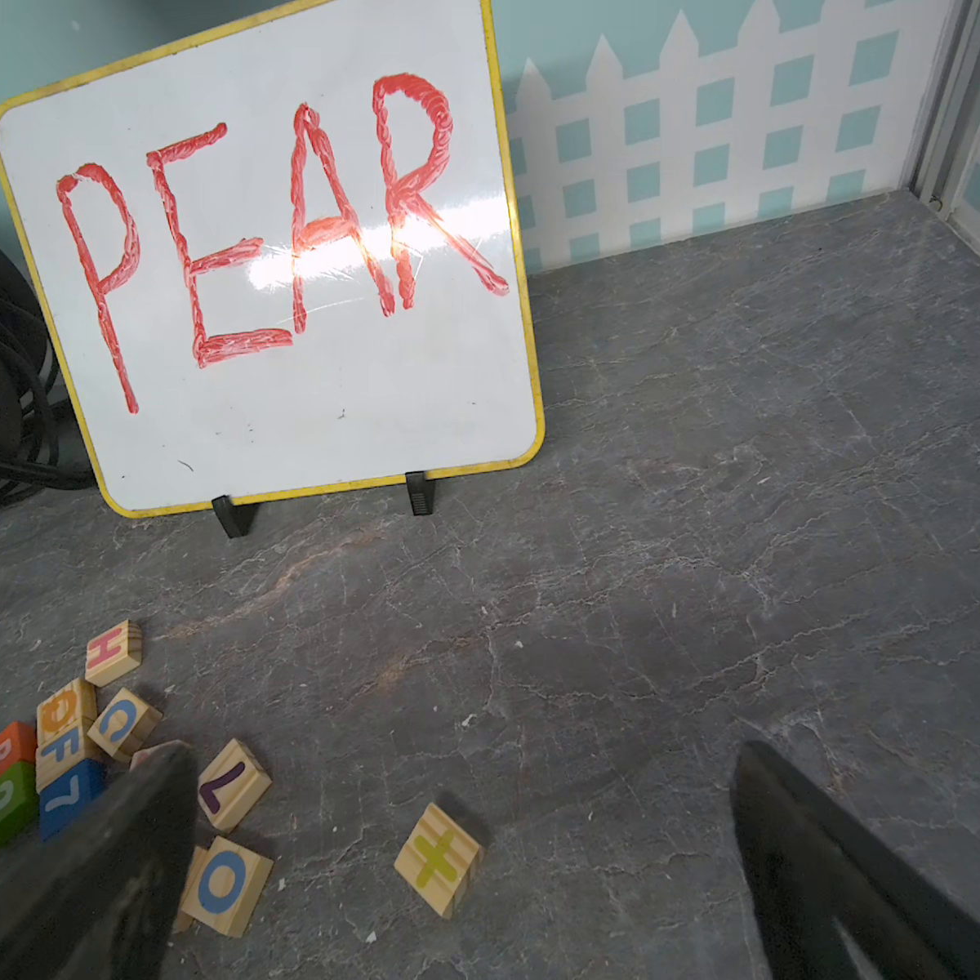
Could you tell me the width of the block located at (437, 859) (cm)? Return JSON.
Answer:
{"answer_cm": 3.1}
Using depth, how far is the cube located at (6, 804) from the block located at (437, 859) (cm)? Return JSON.
Answer:
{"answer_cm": 26.6}
Check which of the whiteboard located at (322, 396) and the block located at (437, 859) is farther from the camera. Return JSON.
Answer:
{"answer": "whiteboard"}
